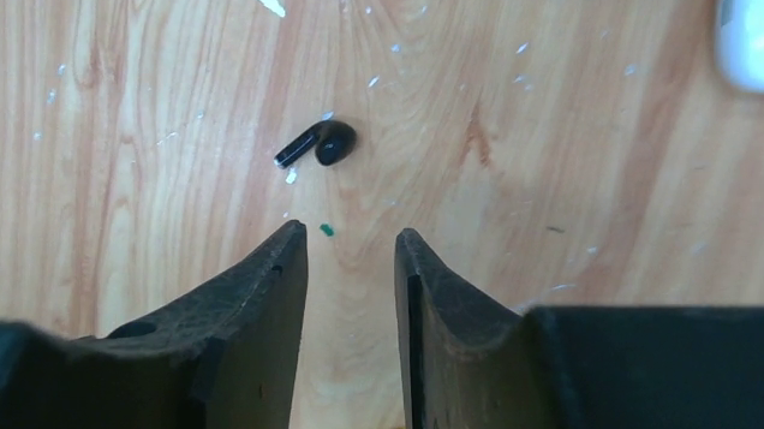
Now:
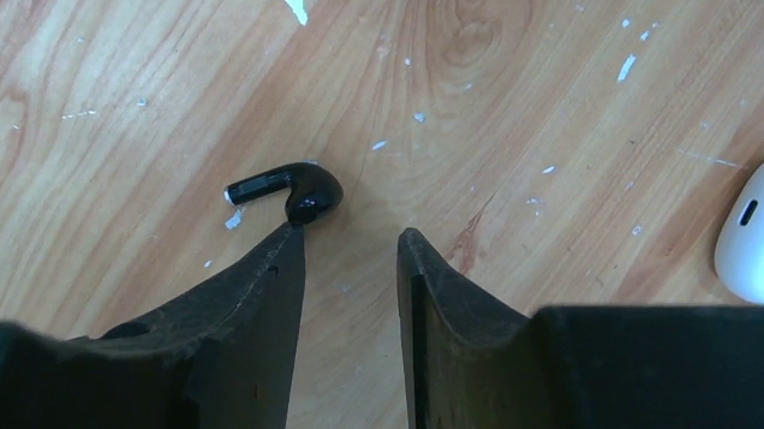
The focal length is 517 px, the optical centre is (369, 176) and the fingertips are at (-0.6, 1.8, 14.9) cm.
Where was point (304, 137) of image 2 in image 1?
[316, 97]
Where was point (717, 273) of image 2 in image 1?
[723, 77]
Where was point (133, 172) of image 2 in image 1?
[213, 165]
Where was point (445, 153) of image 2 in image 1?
[427, 67]
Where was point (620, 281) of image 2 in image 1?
[635, 121]
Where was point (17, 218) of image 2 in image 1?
[155, 222]
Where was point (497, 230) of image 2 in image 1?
[499, 113]
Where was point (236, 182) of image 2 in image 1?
[281, 147]
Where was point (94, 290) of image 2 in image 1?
[218, 258]
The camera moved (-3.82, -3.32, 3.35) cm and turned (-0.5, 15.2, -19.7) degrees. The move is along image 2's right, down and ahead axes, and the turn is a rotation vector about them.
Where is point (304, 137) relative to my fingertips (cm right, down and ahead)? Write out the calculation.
Same point in image 1: (316, 97)
Lens distortion: small
Corrected for the turn = (316, 97) rotated by (0.5, -15.2, 19.7) degrees = (206, 49)
Disparity in x = 206 - 304 = -98 px
Pixels from centre = 206 - 369 = -163 px
Depth = (focal length * move right - pixels from centre * move ahead) / disparity = (517 * (-3.82) - (-163) * 3.35) / (-98) = (-1974.94 - (-546.05)) / (-98) = -1428.89 / (-98) = 14.6 cm
Right of the camera = (x - centre x) * depth / focal length = (304 - 369) * 14.6 / 517 = -1.8 cm
Down from the camera = (y - centre y) * depth / focal length = (137 - 176) * 14.6 / 517 = -1.1 cm
From the fingertips = (right, down, depth) - fingertips = (-1.8, -1.1, 14.6) - (-0.6, 1.8, 14.9) = (-1.2, -2.9, -0.3) cm
If I closed now, would that point be between the fingertips? no
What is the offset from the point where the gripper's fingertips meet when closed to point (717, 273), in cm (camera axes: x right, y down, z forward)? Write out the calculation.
Same point in image 1: (723, 77)
Lens distortion: small
Corrected for the turn = (723, 77) rotated by (0.5, -15.2, 19.7) degrees = (562, 173)
Disparity in x = 562 - 717 = -155 px
Pixels from centre = 562 - 369 = 193 px
Depth = (focal length * move right - pixels from centre * move ahead) / disparity = (517 * (-3.82) - 193 * 3.35) / (-155) = (-1974.94 - 646.55) / (-155) = -2621.49 / (-155) = 16.9 cm
Right of the camera = (x - centre x) * depth / focal length = (717 - 369) * 16.9 / 517 = 11.4 cm
Down from the camera = (y - centre y) * depth / focal length = (273 - 176) * 16.9 / 517 = 3.2 cm
From the fingertips = (right, down, depth) - fingertips = (11.4, 3.2, 16.9) - (-0.6, 1.8, 14.9) = (12.0, 1.4, 2.0) cm
If I closed now, would that point be between the fingertips? no
